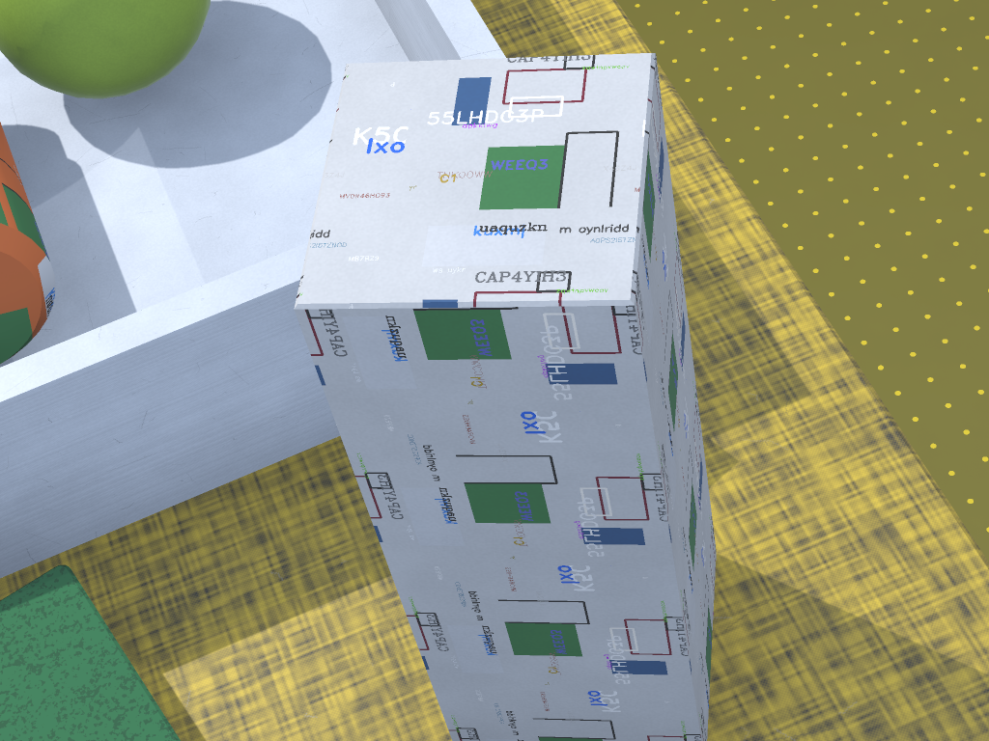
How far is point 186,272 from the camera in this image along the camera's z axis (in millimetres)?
685

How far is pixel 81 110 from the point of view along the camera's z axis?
2.436ft

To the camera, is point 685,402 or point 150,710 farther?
point 150,710

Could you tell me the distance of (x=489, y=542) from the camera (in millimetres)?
465

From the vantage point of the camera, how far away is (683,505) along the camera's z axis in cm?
48.7

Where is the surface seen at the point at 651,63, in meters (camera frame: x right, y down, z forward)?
(0.033, -0.066, 0.427)

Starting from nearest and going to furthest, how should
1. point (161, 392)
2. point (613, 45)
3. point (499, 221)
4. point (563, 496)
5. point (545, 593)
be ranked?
point (499, 221) < point (563, 496) < point (545, 593) < point (161, 392) < point (613, 45)

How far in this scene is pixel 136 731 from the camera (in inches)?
21.59

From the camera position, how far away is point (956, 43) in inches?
61.18

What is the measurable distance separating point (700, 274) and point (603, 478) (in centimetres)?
22.7

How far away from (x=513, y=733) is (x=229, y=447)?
13.8 centimetres

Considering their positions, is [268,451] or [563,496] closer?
[563,496]

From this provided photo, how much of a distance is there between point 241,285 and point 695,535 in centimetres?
15.4

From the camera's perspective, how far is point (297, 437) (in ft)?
2.064

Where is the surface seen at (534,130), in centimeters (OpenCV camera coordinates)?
(0.8, -5.0, 42.0)

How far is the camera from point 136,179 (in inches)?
28.18

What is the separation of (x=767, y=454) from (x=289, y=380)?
0.481ft
